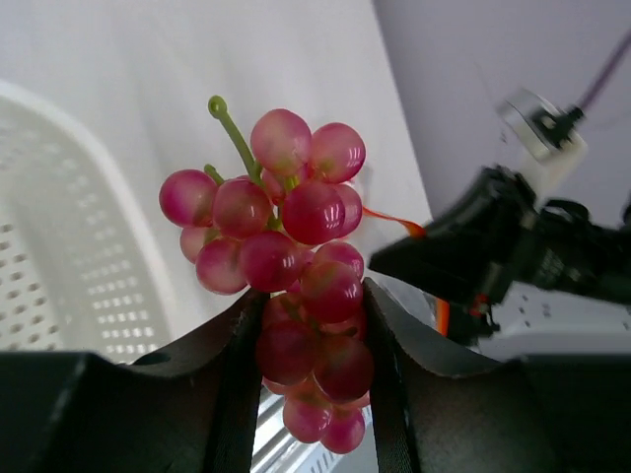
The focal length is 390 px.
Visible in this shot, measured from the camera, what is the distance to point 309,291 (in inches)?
4.45

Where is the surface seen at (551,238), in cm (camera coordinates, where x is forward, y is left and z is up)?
(26.0, -16.1, -0.4)

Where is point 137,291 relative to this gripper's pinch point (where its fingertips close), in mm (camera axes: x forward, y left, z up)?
(92, 111, -19)

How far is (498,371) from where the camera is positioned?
4.1 centimetres

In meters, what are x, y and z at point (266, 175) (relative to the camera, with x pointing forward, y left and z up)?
(0.119, 0.016, 0.018)

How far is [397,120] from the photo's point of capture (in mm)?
743

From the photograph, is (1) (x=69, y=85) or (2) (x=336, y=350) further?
(1) (x=69, y=85)

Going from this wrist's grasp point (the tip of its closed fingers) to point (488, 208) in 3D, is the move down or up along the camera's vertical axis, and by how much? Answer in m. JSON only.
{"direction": "up", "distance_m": 0.035}

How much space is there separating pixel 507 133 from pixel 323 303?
0.77 metres

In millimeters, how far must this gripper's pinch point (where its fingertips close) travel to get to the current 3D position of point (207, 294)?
239

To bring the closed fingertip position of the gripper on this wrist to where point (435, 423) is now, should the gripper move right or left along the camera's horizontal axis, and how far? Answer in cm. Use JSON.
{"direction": "right", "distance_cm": 2.0}

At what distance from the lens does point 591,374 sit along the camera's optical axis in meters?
0.03

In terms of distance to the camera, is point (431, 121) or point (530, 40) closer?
point (530, 40)

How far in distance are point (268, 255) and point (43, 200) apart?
22.4 centimetres

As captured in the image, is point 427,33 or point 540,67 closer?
point 540,67

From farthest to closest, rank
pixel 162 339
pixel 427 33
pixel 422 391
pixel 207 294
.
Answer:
pixel 427 33 > pixel 207 294 > pixel 162 339 > pixel 422 391

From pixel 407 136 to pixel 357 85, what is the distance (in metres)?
0.18

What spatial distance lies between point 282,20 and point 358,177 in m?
0.24

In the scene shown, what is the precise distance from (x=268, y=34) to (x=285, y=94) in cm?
7.9

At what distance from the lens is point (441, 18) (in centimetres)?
77.5

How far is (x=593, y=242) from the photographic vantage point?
26.9cm

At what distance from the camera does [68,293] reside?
0.877 feet

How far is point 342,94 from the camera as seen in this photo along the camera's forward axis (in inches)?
23.75

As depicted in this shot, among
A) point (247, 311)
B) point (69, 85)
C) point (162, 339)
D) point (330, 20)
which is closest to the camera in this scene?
point (247, 311)

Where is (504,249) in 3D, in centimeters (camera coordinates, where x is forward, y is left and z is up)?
(26.7, -13.1, -1.2)

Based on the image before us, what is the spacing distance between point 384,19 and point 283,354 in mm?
845

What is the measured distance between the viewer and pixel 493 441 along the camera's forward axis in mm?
45
